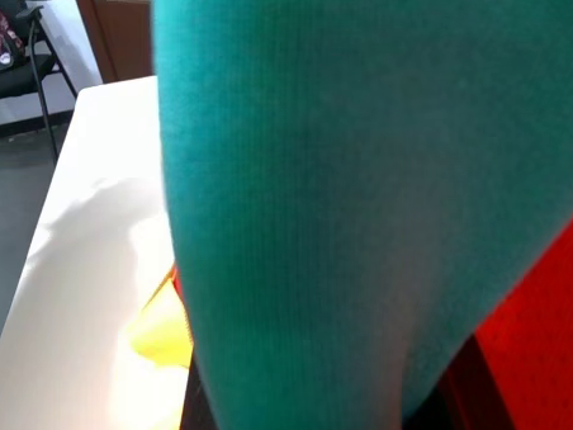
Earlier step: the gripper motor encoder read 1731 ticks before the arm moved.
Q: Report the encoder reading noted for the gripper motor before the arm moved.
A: 1731 ticks
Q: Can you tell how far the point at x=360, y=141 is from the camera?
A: About 4.8 cm.
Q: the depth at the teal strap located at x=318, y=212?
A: About 4.9 cm.
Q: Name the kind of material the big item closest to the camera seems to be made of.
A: Woven or knitted fabric
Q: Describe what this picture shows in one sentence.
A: A large, blurry teal surface fills much of the view in front of a white tabletop, with something yellow and something bright red beside it and part of a dark chair in the background.
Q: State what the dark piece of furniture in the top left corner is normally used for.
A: Sitting on
